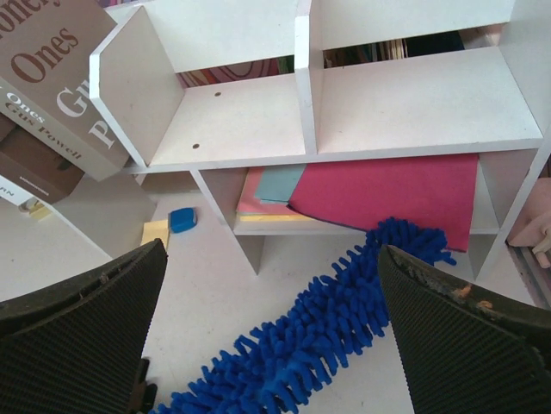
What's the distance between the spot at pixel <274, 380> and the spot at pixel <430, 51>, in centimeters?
Straight line: 39.7 centimeters.
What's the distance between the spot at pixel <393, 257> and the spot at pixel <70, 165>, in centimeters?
Straight line: 34.1 centimeters.
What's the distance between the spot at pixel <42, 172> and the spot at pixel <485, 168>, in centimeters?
Straight line: 48.3 centimeters.
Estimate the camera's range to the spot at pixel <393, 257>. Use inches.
Roughly 5.2 inches from the viewpoint.
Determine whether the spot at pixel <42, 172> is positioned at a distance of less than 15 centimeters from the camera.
No.
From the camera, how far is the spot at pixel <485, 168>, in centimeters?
I'd say 40.4 centimeters.
